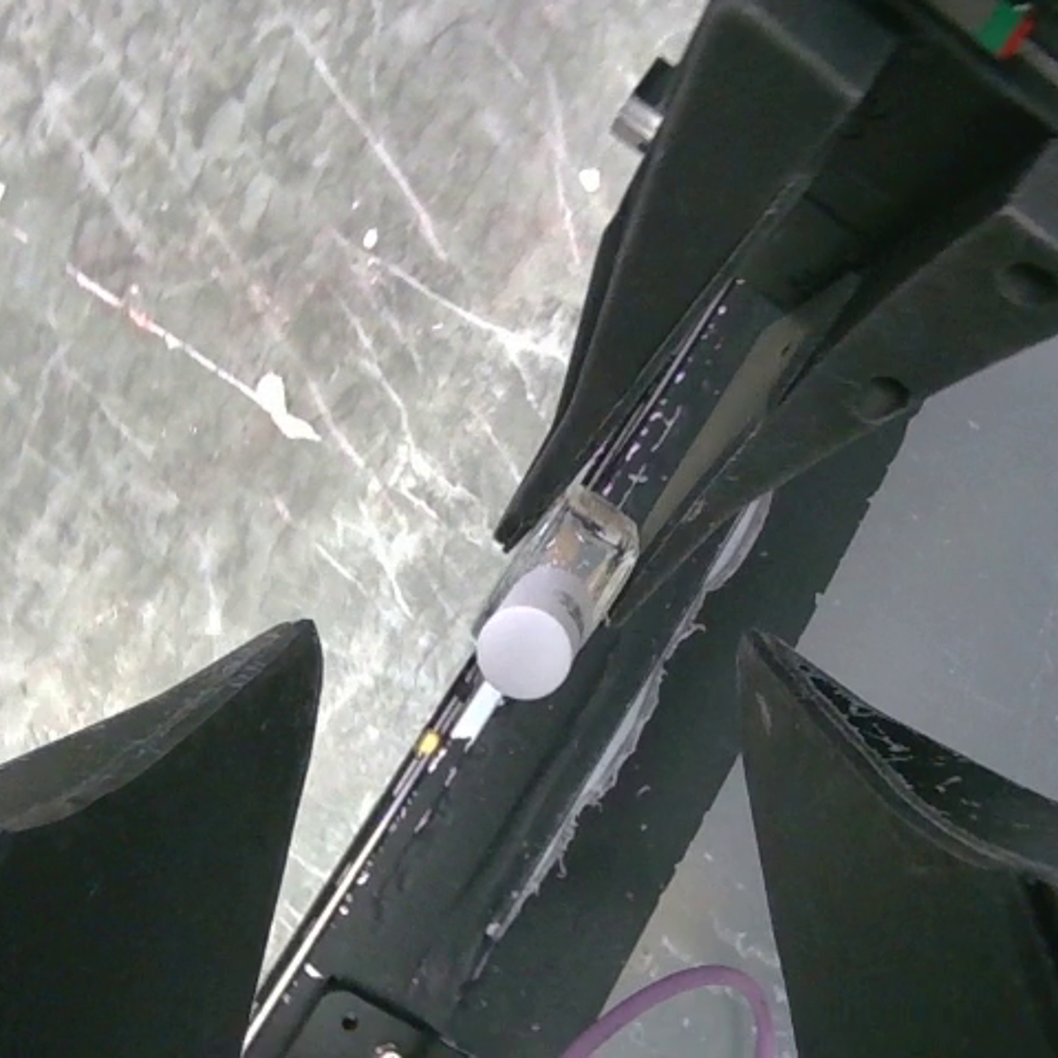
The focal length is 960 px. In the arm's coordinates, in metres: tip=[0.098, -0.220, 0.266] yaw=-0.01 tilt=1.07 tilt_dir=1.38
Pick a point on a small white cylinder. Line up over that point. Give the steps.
Small white cylinder: pixel (534, 629)
Where the gripper would land: (529, 646)
Gap right in the picture ~ 0.000 m
Gap up in the picture ~ 0.003 m
Picture right, in the arm's axes = (cos(yaw), sin(yaw)) = (cos(-0.01), sin(-0.01)) = (1.000, -0.010)
Picture up, in the arm's axes = (-sin(yaw), cos(yaw)) = (0.010, 1.000)
Move = gap right * picture right + gap up * picture up = 0.000 * (1.000, -0.010) + 0.003 * (0.010, 1.000) = (0.000, 0.003) m
New position = tip + move = (0.098, -0.220) + (0.000, 0.003) = (0.098, -0.217) m
Distance to move = sqrt(0.000**2 + 0.003**2) = 0.003 m
Lined up before moving (within 0.02 m)? 0.003 < 0.02, so yes
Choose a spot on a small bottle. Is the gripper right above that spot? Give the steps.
Small bottle: pixel (574, 560)
Where the gripper would land: (529, 646)
Gap right in the picture ~ 0.012 m
Gap up in the picture ~ 0.015 m
Picture right, in the arm's axes = (cos(yaw), sin(yaw)) = (cos(-0.01), sin(-0.01)) = (1.000, -0.010)
Picture up, in the arm's axes = (-sin(yaw), cos(yaw)) = (0.010, 1.000)
Move = gap right * picture right + gap up * picture up = 0.012 * (1.000, -0.010) + 0.015 * (0.010, 1.000) = (0.012, 0.015) m
New position = tip + move = (0.098, -0.220) + (0.012, 0.015) = (0.110, -0.205) m
Distance to move = sqrt(0.012**2 + 0.015**2) = 0.019 m
Lined up (within 0.02 m)? 0.019 < 0.02, so yes
